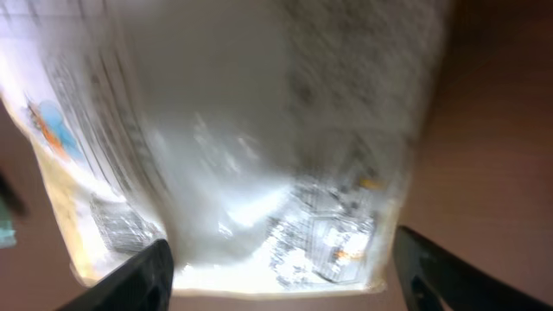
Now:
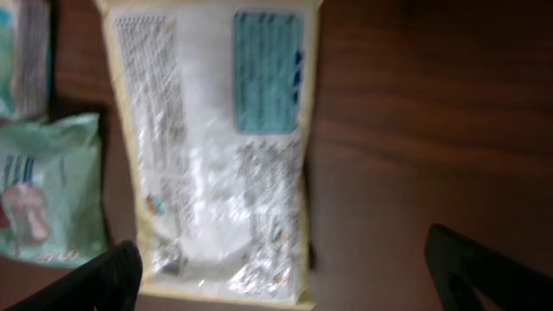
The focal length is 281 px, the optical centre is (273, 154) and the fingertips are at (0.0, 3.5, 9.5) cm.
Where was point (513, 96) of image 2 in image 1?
out of view
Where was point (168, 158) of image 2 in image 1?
out of view
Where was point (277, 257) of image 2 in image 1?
[347, 217]
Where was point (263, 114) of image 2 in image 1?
out of view
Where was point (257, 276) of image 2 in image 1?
[301, 250]
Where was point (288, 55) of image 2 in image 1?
out of view
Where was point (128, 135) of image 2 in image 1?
out of view
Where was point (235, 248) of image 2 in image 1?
[255, 206]
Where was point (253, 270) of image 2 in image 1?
[293, 242]
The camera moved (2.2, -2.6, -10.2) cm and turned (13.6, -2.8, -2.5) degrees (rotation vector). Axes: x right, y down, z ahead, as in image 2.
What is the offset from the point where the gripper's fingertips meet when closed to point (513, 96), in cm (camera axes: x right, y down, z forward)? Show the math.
In image 1: out of view, so can't triangulate
Depth by eye ≈ 17.5 cm
Right of the camera ≈ 15.1 cm
Down from the camera ≈ -3.7 cm
From the fingertips = (right, down, depth) − fingertips = (15.1, -3.7, 17.5) − (0.0, 3.5, 9.5) = (15.1, -7.2, 8.0) cm
Between the fingers? no
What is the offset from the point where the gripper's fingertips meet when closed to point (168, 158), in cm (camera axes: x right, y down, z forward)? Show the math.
In image 1: out of view, so can't triangulate
Depth by eye ≈ 16.3 cm
Right of the camera = (x − centre x) × depth ÷ focal length = (168 − 273) × 16.3 ÷ 281 = -6.1 cm
Down from the camera = (y − centre y) × depth ÷ focal length = (158 − 154) × 16.3 ÷ 281 = 0.2 cm
From the fingertips = (right, down, depth) − fingertips = (-6.1, 0.2, 16.3) − (0.0, 3.5, 9.5) = (-6.1, -3.3, 6.8) cm
Between the fingers? no
